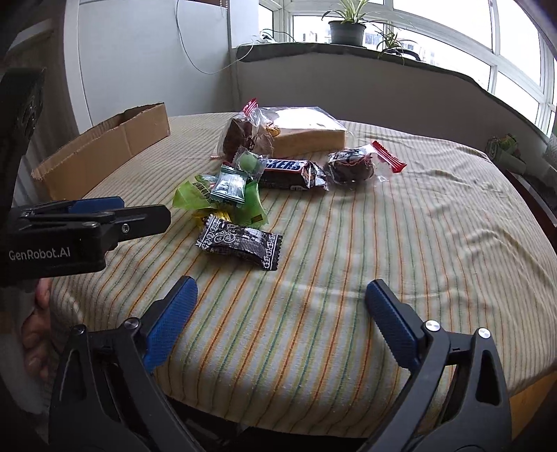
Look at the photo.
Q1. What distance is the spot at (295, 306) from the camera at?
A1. 10.7 cm

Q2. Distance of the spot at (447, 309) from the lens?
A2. 9.3 cm

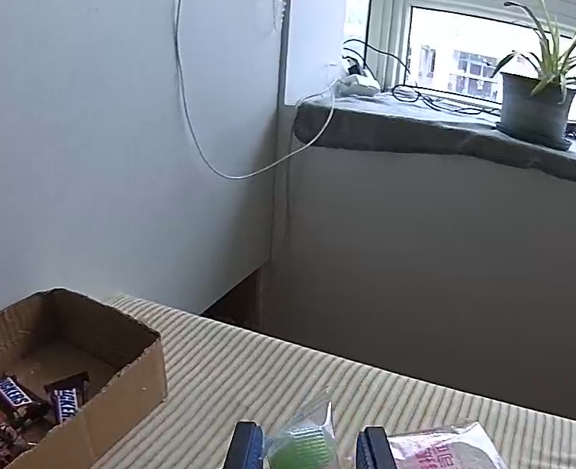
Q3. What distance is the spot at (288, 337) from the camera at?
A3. 99.5 cm

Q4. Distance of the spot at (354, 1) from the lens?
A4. 125.4 cm

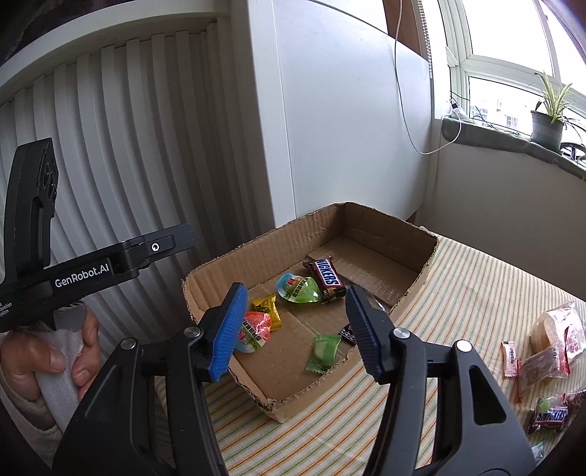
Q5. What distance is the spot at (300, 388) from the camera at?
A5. 16.1 cm

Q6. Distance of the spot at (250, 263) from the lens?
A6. 26.7 cm

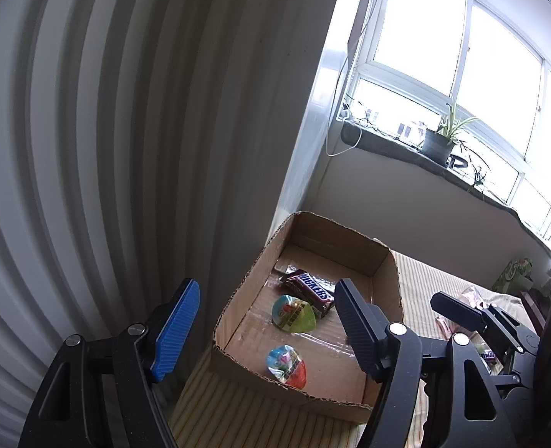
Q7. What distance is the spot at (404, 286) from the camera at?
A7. 37.0 cm

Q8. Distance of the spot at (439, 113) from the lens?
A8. 117.4 cm

